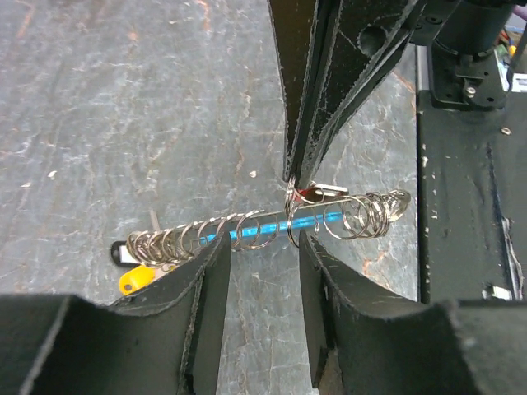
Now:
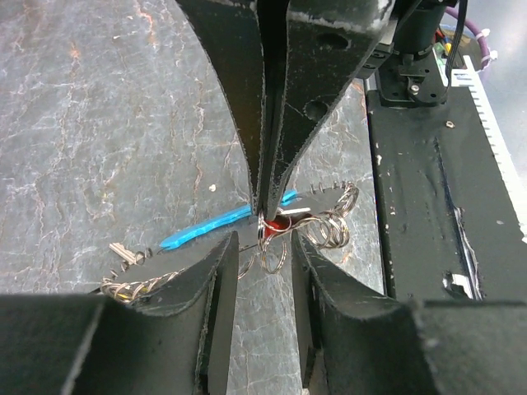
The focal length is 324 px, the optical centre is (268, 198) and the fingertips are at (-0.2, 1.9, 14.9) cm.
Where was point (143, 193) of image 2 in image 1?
[186, 173]
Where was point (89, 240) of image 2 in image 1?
[132, 212]
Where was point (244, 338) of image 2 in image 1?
[271, 323]
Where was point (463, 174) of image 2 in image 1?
[515, 184]
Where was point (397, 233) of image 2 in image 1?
[437, 237]
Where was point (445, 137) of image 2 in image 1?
[499, 143]
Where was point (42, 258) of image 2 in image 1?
[89, 224]
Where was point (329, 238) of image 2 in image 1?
[367, 226]
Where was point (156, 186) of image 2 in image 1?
[198, 167]
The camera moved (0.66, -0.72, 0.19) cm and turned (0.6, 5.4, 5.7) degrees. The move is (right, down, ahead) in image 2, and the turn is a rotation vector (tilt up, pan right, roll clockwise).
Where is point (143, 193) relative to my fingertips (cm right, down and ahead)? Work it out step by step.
Same point in image 1: (186, 173)
Lens distortion: small
Without the rotation = (186, 173) rotated by (-0.6, -5.4, -5.7) degrees = (151, 186)
Disparity in x = 151 - 143 = 8 px, too small to triangulate
Estimated depth ~ 30.0 cm
Right of the camera = (x - centre x) * depth / focal length = (143 - 268) * 30.0 / 324 = -11.6 cm
Down from the camera = (y - centre y) * depth / focal length = (193 - 198) * 30.0 / 324 = -0.5 cm
Offset = (right, down, depth) - fingertips = (-11.6, -0.5, 30.0) - (-0.2, 1.9, 14.9) = (-11.4, -2.4, 15.1) cm
Between the fingers? no
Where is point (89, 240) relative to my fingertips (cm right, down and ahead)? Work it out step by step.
Same point in image 1: (132, 212)
Lens distortion: small
Without the rotation = (132, 212) rotated by (-0.6, -5.4, -5.7) degrees = (97, 232)
Disparity in x = 97 - 89 = 8 px, too small to triangulate
Estimated depth ~ 27.7 cm
Right of the camera ~ -15.5 cm
Down from the camera ~ 3.6 cm
Offset = (right, down, depth) - fingertips = (-15.5, 3.6, 27.7) - (-0.2, 1.9, 14.9) = (-15.3, 1.7, 12.8) cm
Between the fingers? no
